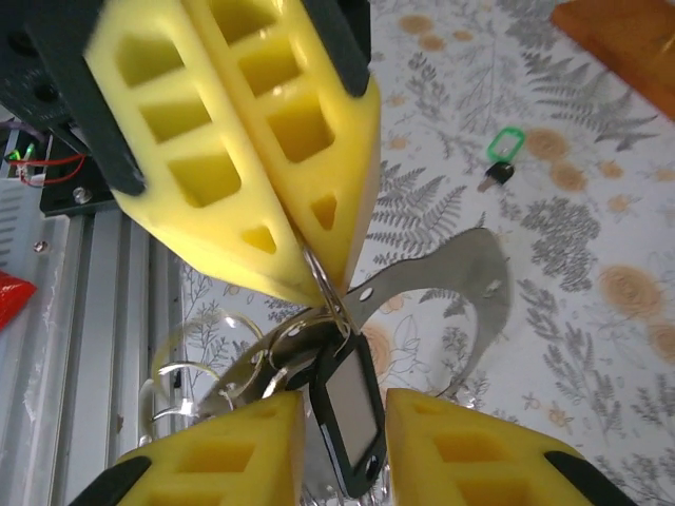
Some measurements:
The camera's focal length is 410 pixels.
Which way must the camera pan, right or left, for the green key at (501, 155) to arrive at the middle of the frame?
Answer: Right
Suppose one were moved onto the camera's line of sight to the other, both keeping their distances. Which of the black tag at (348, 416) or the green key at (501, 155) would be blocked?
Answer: The green key
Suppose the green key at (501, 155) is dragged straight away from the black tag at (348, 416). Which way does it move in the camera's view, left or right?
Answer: Right
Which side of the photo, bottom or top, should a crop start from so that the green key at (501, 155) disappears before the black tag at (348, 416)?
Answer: Top
